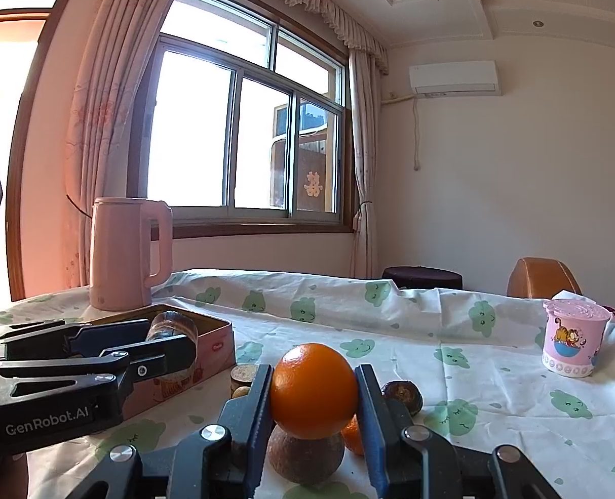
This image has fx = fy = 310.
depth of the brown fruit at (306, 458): 5.9in
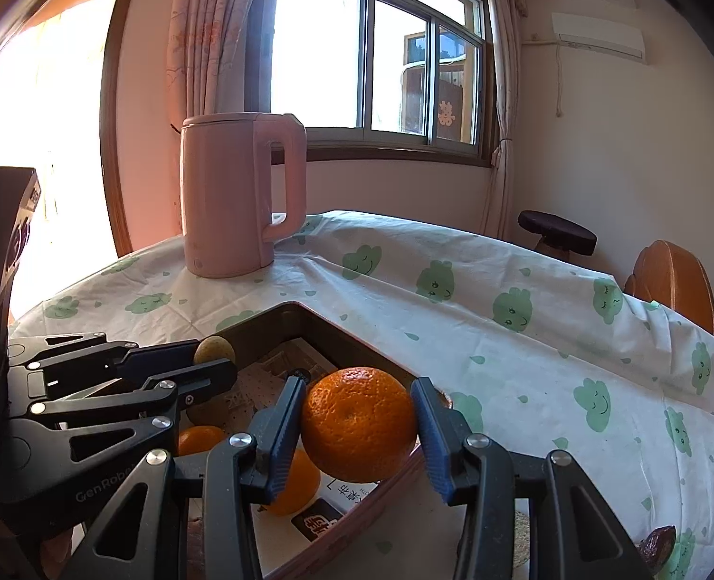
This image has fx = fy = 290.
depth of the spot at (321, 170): 47.5in
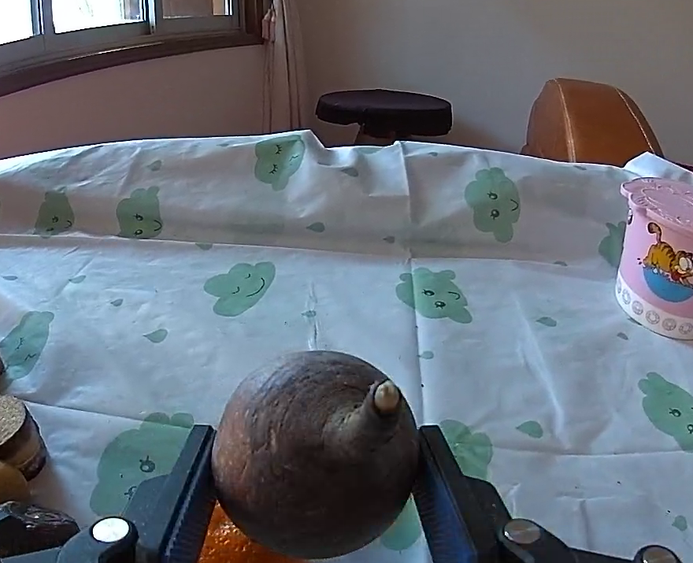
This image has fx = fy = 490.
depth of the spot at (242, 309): 11.3in
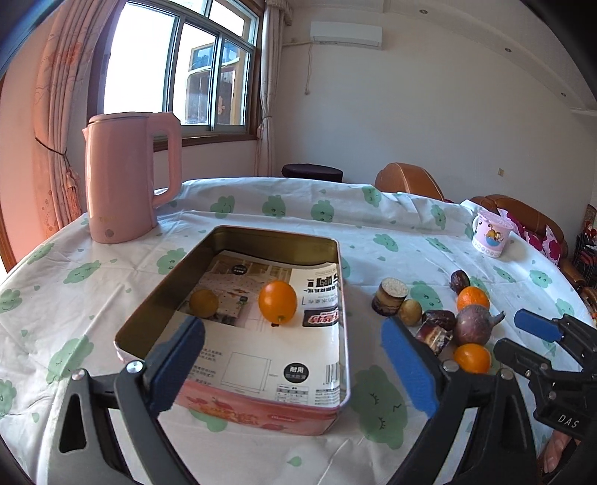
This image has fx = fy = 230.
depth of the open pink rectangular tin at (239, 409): 4.0in
